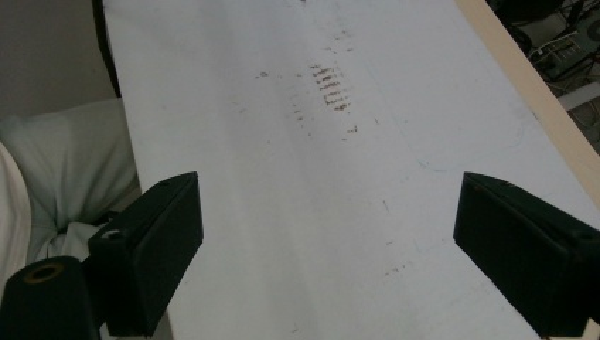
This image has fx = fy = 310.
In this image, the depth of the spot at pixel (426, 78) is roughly 41.8 cm.
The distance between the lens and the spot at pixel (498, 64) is 47.0 cm.
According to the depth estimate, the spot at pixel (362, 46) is 42.2 cm from the camera.
